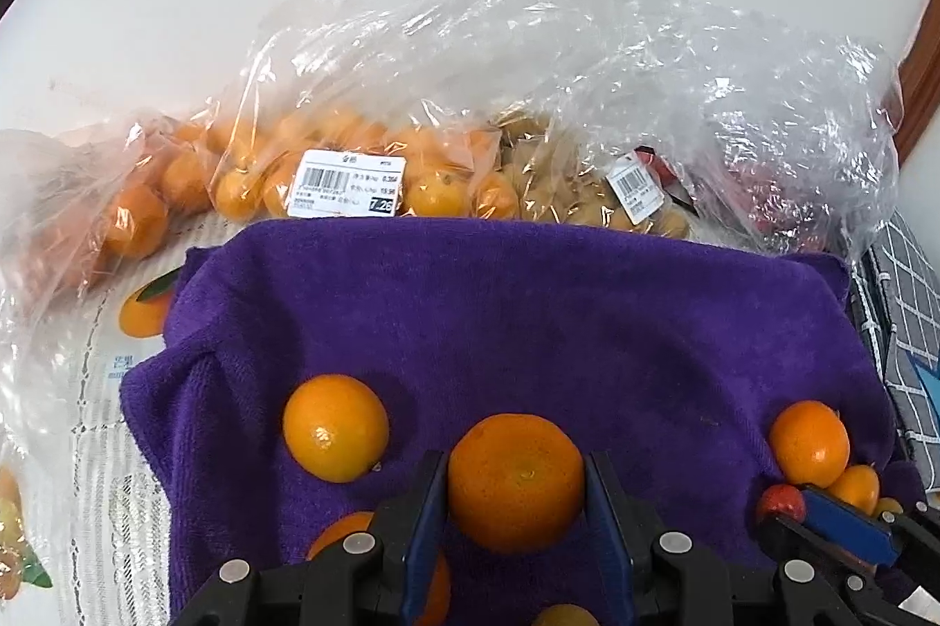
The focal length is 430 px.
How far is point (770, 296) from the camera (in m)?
0.220
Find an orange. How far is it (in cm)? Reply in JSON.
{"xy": [516, 472], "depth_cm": 10.5}
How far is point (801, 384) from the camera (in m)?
0.212
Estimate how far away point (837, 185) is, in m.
0.221
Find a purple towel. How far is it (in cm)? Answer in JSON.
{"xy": [666, 353], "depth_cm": 19.5}
